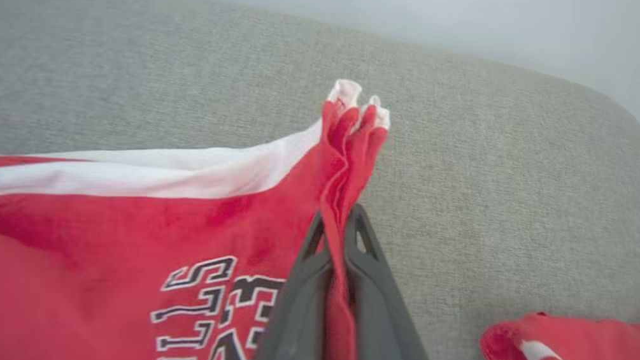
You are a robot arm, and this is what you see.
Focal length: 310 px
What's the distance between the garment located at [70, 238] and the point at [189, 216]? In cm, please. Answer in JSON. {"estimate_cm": 5.1}
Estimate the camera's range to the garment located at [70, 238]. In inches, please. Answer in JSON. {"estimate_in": 5.8}
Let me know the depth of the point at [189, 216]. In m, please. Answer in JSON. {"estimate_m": 0.154}
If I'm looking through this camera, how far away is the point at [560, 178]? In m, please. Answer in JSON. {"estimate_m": 0.194}
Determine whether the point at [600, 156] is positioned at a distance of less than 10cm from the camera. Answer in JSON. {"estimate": false}
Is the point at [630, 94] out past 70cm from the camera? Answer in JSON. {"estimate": false}
